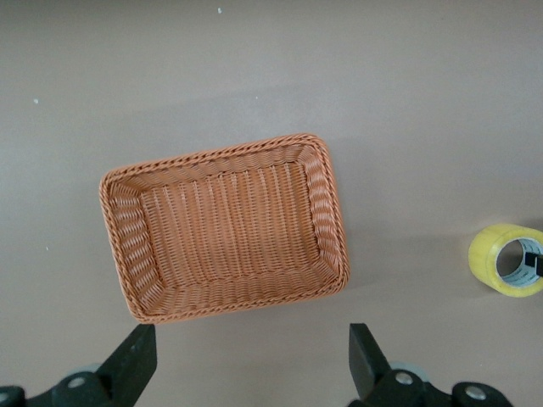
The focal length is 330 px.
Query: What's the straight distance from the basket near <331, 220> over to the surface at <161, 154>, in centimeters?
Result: ~29.3 cm
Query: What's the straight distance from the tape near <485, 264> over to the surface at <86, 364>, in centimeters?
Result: ~69.6 cm
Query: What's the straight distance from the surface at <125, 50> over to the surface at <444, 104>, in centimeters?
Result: ~51.5 cm
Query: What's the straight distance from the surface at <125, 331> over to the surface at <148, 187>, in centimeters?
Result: ~25.9 cm
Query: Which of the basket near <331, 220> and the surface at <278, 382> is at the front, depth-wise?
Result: The basket near <331, 220>
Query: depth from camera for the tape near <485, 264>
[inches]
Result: ~20.1 in
